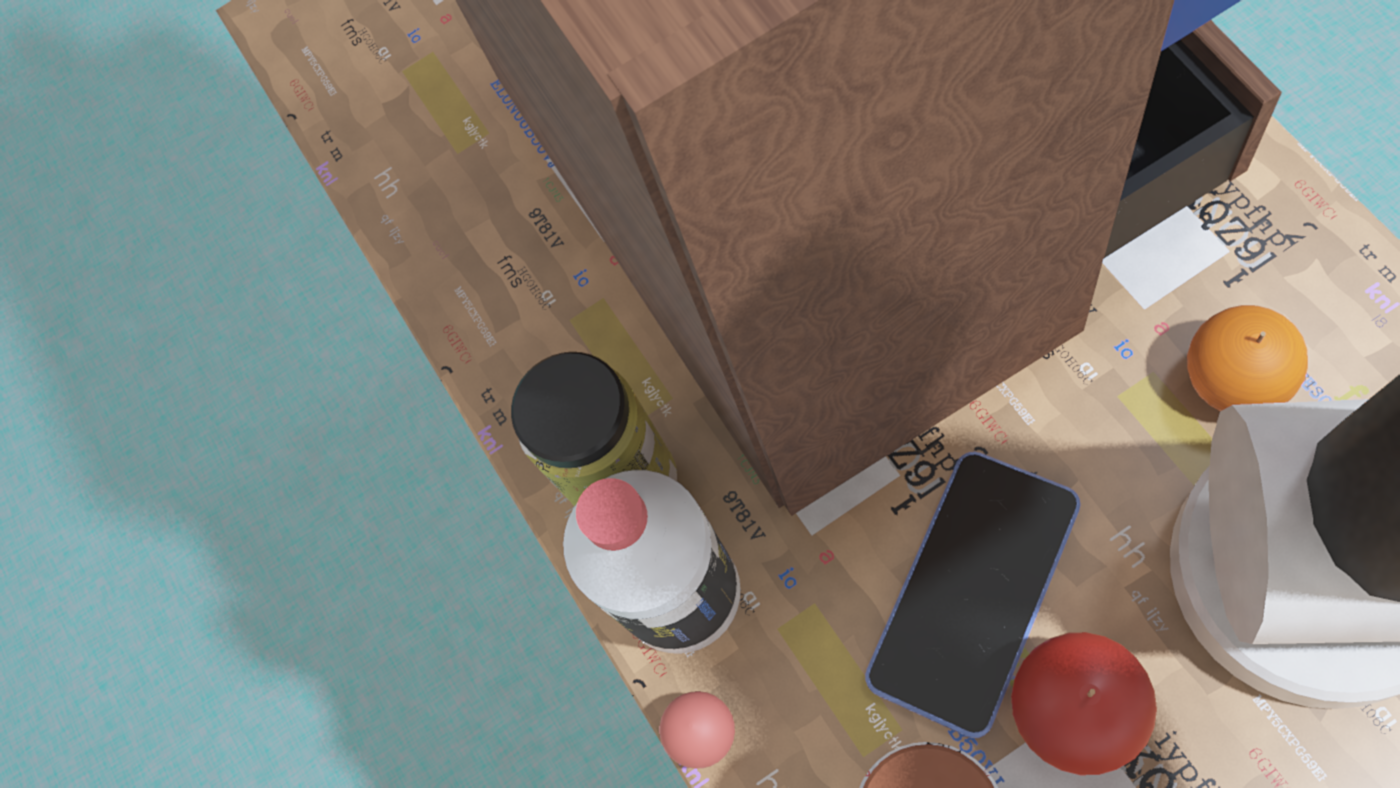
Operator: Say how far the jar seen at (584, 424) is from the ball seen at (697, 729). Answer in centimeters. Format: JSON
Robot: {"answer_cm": 17}
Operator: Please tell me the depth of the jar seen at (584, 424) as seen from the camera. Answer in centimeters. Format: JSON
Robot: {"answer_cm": 64}
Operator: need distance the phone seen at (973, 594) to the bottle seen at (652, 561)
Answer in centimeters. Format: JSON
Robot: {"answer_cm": 20}
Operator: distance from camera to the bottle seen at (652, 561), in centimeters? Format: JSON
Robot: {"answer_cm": 60}
